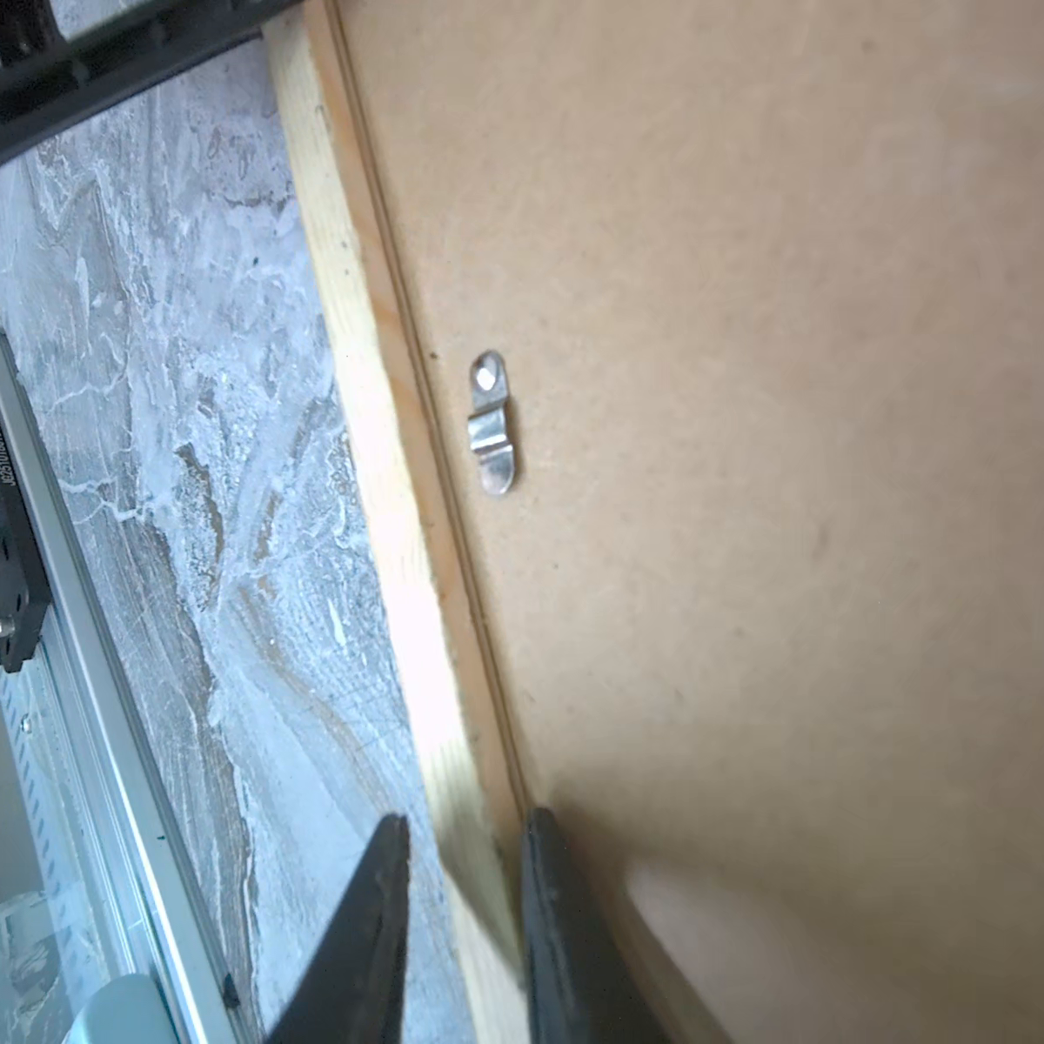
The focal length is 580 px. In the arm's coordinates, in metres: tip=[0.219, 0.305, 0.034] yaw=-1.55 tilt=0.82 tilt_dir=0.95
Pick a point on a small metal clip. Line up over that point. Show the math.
Small metal clip: pixel (488, 378)
Going straight down, the gripper lands at: (488, 823)
Offset right in the picture ~ -0.001 m
Offset up in the picture ~ 0.073 m
Picture right, in the arm's axes = (cos(yaw), sin(yaw)) = (cos(-1.55), sin(-1.55)) = (0.021, -1.000)
Picture up, in the arm's axes = (-sin(yaw), cos(yaw)) = (1.000, 0.021)
Move = offset right * picture right + offset up * picture up = -0.001 * (0.021, -1.000) + 0.073 * (1.000, 0.021) = (0.073, 0.003) m
New position = tip + move = (0.219, 0.305) + (0.073, 0.003) = (0.292, 0.308) m
Length of the move = sqrt(0.073**2 + 0.003**2) = 0.073 m
Lined up to begin with (within 0.02 m)? 0.073 >= 0.02, so no
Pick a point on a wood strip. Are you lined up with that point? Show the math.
Wood strip: pixel (459, 719)
Going straight down, the gripper lands at: (488, 823)
Offset right in the picture ~ -0.007 m
Offset up in the picture ~ 0.016 m
Picture right, in the arm's axes = (cos(yaw), sin(yaw)) = (cos(-1.55), sin(-1.55)) = (0.021, -1.000)
Picture up, in the arm's axes = (-sin(yaw), cos(yaw)) = (1.000, 0.021)
Move = offset right * picture right + offset up * picture up = -0.007 * (0.021, -1.000) + 0.016 * (1.000, 0.021) = (0.016, 0.007) m
New position = tip + move = (0.219, 0.305) + (0.016, 0.007) = (0.235, 0.312) m
Length of the move = sqrt(0.016**2 + 0.007**2) = 0.017 m
Lined up (within 0.02 m)? 0.017 < 0.02, so yes
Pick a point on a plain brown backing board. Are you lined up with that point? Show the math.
Plain brown backing board: pixel (894, 277)
Going straight down, the gripper lands at: (488, 823)
Offset right in the picture ~ 0.056 m
Offset up in the picture ~ 0.076 m
Picture right, in the arm's axes = (cos(yaw), sin(yaw)) = (cos(-1.55), sin(-1.55)) = (0.021, -1.000)
Picture up, in the arm's axes = (-sin(yaw), cos(yaw)) = (1.000, 0.021)
Move = offset right * picture right + offset up * picture up = 0.056 * (0.021, -1.000) + 0.076 * (1.000, 0.021) = (0.077, -0.054) m
New position = tip + move = (0.219, 0.305) + (0.077, -0.054) = (0.296, 0.251) m
Length of the move = sqrt(0.077**2 + (-0.054)**2) = 0.094 m
Lined up (within 0.02 m)? 0.094 >= 0.02, so no
